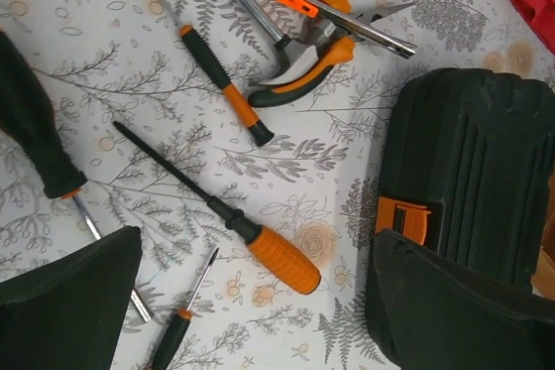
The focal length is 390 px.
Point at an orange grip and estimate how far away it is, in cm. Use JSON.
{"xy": [273, 249], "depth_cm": 27.6}
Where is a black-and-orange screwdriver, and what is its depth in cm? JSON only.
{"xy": [165, 353], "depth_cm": 26.6}
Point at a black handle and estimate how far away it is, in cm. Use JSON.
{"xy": [17, 101], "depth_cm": 19.8}
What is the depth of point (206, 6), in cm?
25.8
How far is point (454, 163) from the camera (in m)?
0.273
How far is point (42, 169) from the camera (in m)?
0.215
